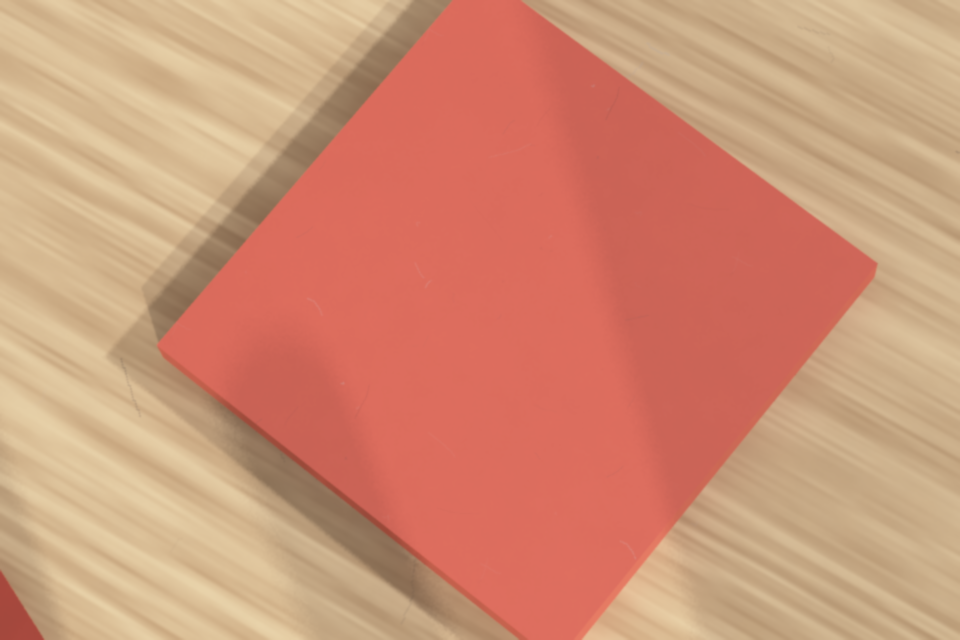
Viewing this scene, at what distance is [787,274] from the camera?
64.3cm

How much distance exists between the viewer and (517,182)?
651 millimetres

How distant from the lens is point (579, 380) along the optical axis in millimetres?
639

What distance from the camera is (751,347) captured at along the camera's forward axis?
25.16 inches

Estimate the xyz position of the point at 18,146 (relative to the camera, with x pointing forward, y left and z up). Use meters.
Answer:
(0.669, 0.096, 0.036)

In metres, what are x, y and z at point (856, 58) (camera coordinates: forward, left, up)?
(0.665, -0.078, 0.054)

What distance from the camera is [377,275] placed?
2.124 feet

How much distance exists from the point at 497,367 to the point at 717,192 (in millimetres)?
57

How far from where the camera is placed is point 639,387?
63.8cm

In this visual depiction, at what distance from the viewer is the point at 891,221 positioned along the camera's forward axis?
2.149 feet

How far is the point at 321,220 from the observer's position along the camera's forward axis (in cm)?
65.1

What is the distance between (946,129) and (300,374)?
142mm

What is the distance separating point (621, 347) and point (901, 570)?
0.233 ft

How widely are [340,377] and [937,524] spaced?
12.3 cm

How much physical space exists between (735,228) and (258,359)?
0.100 m

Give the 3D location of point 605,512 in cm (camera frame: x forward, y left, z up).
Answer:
(63.1, -2.5, -3.8)

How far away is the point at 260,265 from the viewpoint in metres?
0.649
